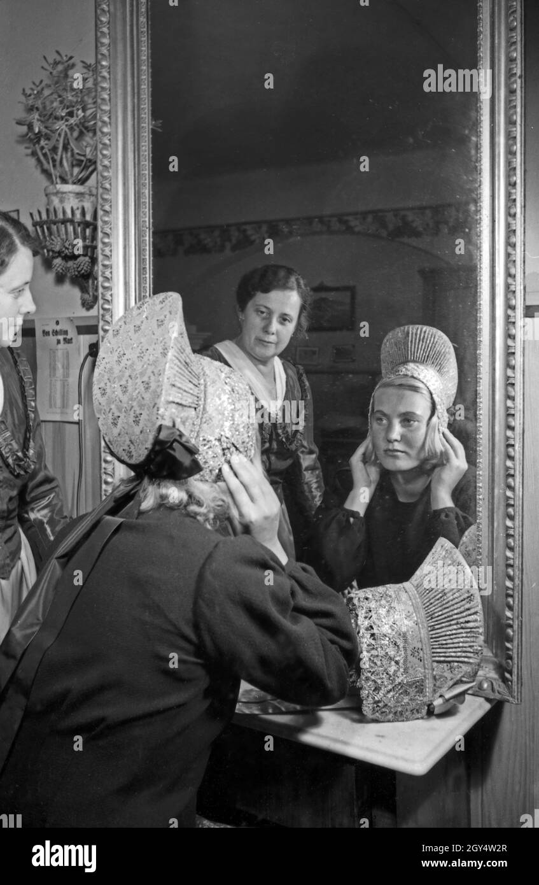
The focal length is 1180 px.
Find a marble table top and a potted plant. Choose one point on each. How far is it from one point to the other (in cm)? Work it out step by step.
Marble table top: at (364, 732), depth: about 250.7 cm
Potted plant: at (63, 131), depth: about 301.4 cm
Offset in the image plane: about 158.8 cm
Depth offset = 301.4 - 250.7 = 50.7 cm
Distance = sqrt(offset in the image plane^2 + depth offset^2) = sqrt(158.8^2 + 50.7^2) = 166.7 cm
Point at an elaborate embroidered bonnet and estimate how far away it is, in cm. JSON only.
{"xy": [168, 396], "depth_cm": 225.9}
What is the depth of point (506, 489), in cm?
257.7
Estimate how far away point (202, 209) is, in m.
2.82
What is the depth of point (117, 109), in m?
2.93
